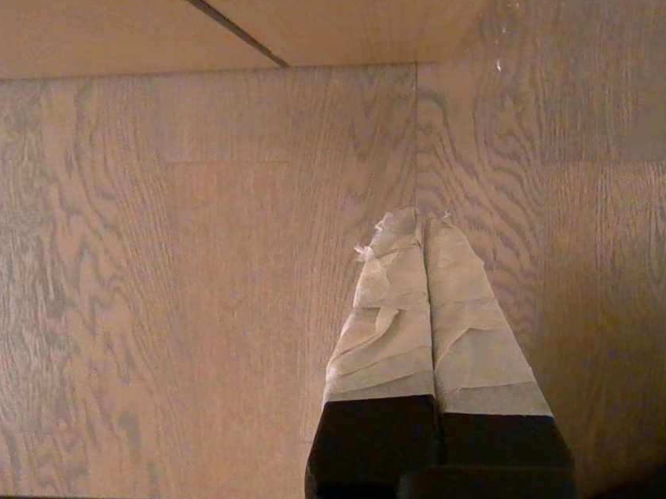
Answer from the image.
[request] Point to the floor, then give the depth in inches.
[reply] (x=100, y=273), 23 inches
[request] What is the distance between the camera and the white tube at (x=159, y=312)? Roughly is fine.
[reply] Not in frame.
[request] How far away does the spot at (x=629, y=488) sit from the point where this was shot? Roughly is fine.
[reply] ~22 inches.
[request] Give me the depth of the spot at (x=305, y=158). Roughly is fine.
[reply] ~21 inches.
